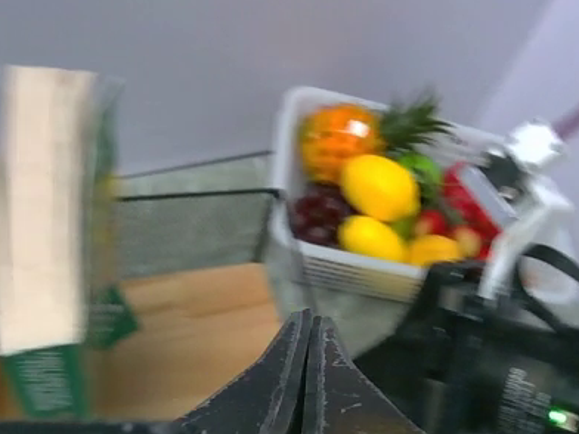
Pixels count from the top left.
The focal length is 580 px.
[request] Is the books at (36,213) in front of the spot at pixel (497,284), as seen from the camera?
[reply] yep
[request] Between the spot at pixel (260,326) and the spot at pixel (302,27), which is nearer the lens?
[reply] the spot at pixel (260,326)
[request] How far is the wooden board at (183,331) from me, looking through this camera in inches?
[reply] 15.8 in
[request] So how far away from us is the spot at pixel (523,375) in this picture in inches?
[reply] 9.1 in
